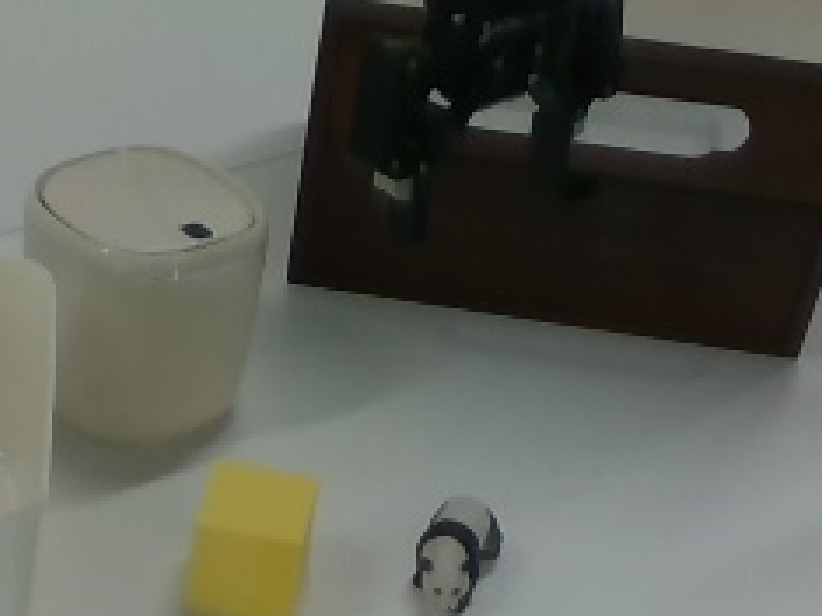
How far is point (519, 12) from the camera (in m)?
0.923
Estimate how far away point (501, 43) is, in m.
0.958
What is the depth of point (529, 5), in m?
0.922
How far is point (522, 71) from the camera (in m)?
0.975
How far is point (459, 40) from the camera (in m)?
0.941
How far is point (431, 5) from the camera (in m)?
0.940
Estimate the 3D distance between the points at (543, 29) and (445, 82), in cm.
5.5
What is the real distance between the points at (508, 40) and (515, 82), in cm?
2.4
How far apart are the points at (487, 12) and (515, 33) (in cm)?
4.0
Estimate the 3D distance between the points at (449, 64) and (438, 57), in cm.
0.6
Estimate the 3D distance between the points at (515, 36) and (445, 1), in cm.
4.7
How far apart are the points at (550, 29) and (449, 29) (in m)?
0.063
